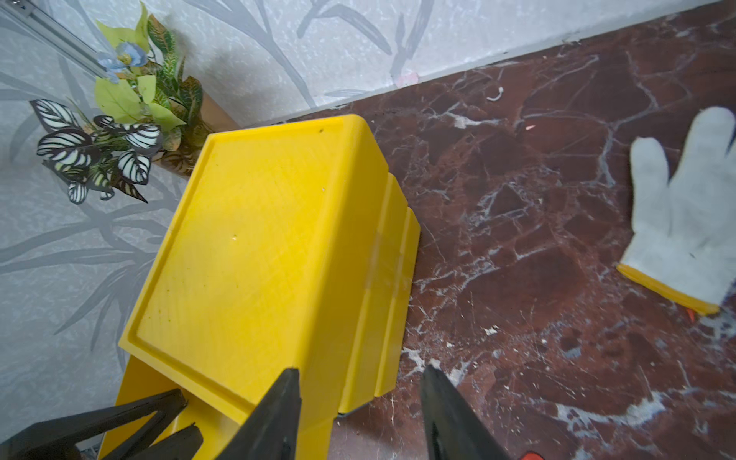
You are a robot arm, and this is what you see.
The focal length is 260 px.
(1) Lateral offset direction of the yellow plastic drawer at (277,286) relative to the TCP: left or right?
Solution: Left
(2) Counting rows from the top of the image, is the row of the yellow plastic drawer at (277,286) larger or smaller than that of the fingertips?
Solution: Smaller
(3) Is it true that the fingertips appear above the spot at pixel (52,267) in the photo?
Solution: No
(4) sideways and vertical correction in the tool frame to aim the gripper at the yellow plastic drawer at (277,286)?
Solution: 5.7 centimeters to the left / 2.1 centimeters down
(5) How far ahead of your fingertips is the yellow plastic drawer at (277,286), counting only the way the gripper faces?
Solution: 7.8 centimeters
